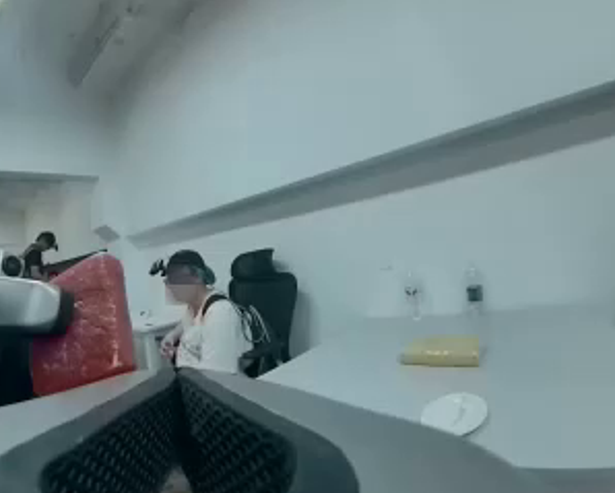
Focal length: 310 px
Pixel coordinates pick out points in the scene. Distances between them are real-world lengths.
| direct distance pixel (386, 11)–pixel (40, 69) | 2.94 m |
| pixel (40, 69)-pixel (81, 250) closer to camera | Pixel (40, 69) |
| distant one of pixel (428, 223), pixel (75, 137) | Pixel (75, 137) |
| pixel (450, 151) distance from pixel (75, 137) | 2.93 m |
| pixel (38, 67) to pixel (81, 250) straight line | 2.52 m |
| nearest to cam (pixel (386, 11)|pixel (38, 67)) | Pixel (386, 11) |
